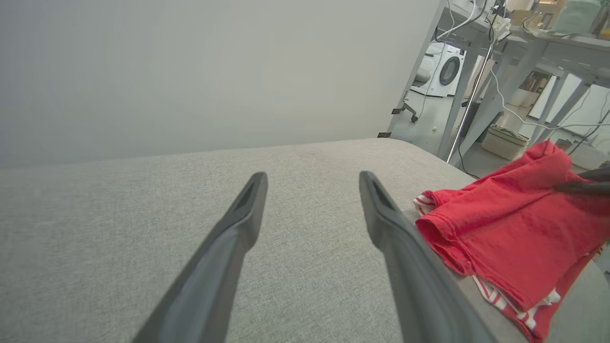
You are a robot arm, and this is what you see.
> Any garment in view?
Yes
